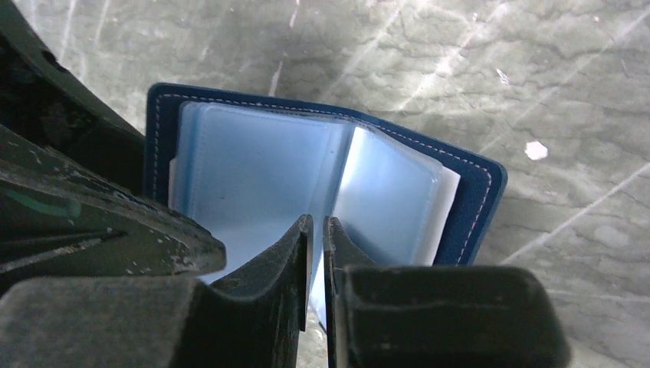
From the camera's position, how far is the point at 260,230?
143 mm

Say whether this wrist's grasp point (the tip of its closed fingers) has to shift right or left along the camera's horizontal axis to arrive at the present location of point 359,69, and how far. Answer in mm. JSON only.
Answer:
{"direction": "right", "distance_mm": 18}

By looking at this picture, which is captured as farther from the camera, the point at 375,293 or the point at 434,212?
the point at 434,212

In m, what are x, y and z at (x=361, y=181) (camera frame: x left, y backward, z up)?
(-0.012, -0.137, 0.000)

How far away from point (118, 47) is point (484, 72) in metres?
0.215

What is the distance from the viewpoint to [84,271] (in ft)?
0.332

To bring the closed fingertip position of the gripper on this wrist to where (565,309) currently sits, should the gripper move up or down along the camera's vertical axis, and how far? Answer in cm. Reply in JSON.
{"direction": "down", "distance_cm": 3.1}

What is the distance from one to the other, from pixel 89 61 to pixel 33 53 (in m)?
0.141

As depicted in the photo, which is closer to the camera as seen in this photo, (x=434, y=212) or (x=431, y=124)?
(x=434, y=212)

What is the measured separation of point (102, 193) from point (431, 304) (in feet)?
0.323

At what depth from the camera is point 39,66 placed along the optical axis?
105mm

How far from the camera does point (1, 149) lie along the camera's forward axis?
7.8 cm

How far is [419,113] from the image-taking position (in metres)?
0.138

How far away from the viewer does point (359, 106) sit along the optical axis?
0.149 m

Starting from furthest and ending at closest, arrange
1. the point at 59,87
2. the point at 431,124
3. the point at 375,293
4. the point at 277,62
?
the point at 277,62
the point at 431,124
the point at 59,87
the point at 375,293

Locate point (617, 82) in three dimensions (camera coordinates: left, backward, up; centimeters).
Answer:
(-9.5, -10.9, 3.3)

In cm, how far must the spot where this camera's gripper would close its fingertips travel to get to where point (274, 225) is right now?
1.9

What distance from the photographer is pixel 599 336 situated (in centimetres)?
12.6

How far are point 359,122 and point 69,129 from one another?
0.106m

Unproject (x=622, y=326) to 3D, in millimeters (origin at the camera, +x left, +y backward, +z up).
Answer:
(-108, -122, -53)

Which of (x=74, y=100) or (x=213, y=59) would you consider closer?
(x=74, y=100)

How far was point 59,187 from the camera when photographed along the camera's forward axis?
0.281ft

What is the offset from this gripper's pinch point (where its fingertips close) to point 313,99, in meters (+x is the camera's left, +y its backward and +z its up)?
(0.002, -0.009, 0.058)

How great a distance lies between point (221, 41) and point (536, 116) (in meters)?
0.152

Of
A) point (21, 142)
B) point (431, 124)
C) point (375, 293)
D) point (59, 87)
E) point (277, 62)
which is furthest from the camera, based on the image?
point (277, 62)

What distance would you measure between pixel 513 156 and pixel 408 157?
0.044m

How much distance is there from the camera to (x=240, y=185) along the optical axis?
0.436ft
